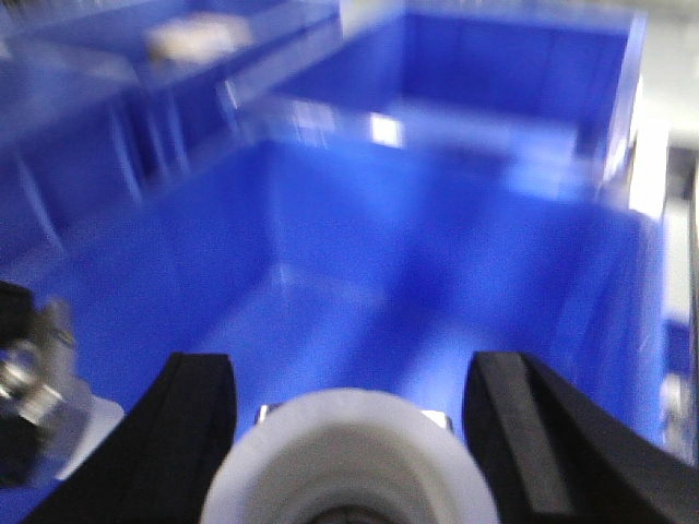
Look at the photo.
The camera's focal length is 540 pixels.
Work out how far the point at [376, 309] is from the camera's viewpoint. Report lengths in m. Reply in plain English. Its depth is about 0.495 meters.
The point at [328, 67] — depth? Report lengths in m. Reply in plain English. About 0.644 meters.
In this picture, how far from the camera is the point at [596, 271]? Report lengths in m. Reply in plain English. Roughly 0.387 meters.
Which is the more faraway one, the point at [123, 200] or the point at [551, 140]? Reply in plain English. The point at [551, 140], I'd say.
Could you tell me how far apart the point at [376, 309] and the point at [551, 140] really are? Report lengths in m. Reply in plain English. It comes to 0.441 meters.
depth from camera for the point at [339, 413]
Report lengths in m. Reply in plain English. Around 0.100 meters.
